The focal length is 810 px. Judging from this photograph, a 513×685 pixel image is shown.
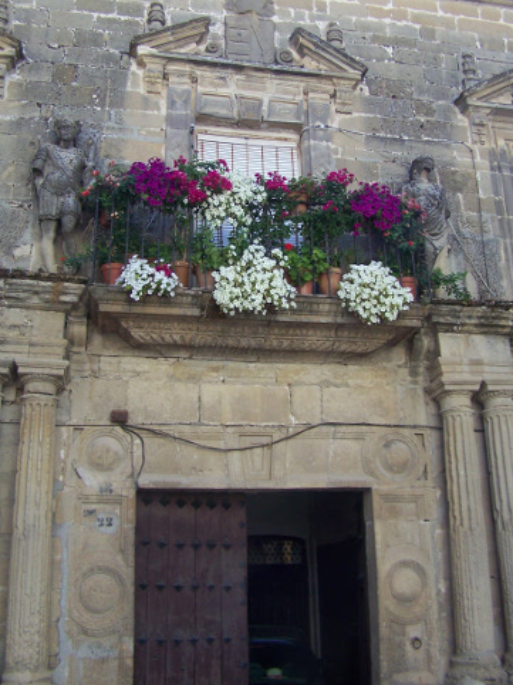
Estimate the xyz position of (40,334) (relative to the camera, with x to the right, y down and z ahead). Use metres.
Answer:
(-1.68, -0.06, 6.32)

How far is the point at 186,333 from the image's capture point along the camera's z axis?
663cm

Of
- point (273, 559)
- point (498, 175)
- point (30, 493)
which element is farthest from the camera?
point (273, 559)

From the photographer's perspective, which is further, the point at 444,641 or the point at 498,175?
the point at 498,175

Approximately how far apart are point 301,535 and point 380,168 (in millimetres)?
5058

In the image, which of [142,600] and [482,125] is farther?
[482,125]

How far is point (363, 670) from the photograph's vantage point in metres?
7.18

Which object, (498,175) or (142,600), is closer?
(142,600)

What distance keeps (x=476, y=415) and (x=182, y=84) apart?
4.13 m

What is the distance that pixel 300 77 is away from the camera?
26.2ft

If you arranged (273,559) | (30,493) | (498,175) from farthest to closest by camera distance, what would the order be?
(273,559) → (498,175) → (30,493)

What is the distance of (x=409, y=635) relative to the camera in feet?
21.7

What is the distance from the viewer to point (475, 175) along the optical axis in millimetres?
8130

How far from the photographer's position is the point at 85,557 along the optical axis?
6.25m

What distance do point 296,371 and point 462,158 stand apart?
2966mm

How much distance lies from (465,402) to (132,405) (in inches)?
111

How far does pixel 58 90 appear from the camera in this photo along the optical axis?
7.46m

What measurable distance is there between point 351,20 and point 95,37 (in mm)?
2700

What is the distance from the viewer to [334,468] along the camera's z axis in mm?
6877

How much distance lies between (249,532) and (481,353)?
181 inches

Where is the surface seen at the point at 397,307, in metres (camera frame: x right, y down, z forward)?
(1.16, -0.29, 6.67)

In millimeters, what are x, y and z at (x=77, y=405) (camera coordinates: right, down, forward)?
(-1446, 509, 6574)

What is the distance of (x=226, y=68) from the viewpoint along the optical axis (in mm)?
7851
